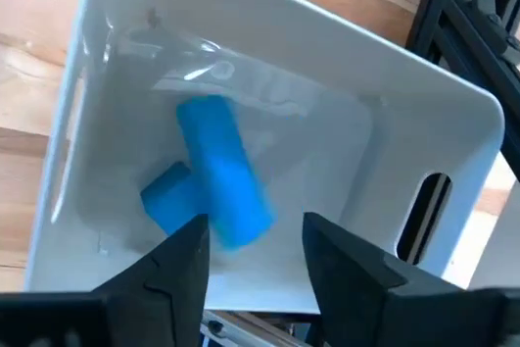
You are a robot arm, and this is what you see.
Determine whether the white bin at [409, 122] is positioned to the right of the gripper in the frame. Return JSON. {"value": true}
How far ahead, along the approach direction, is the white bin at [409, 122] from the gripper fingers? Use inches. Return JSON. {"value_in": 4.0}
